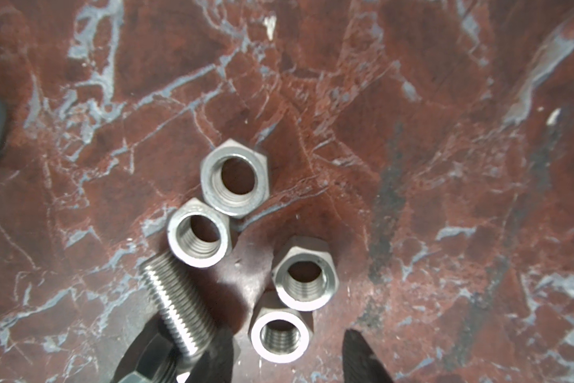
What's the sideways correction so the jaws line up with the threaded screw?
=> Left: 4 cm
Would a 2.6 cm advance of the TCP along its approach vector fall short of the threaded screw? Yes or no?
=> No
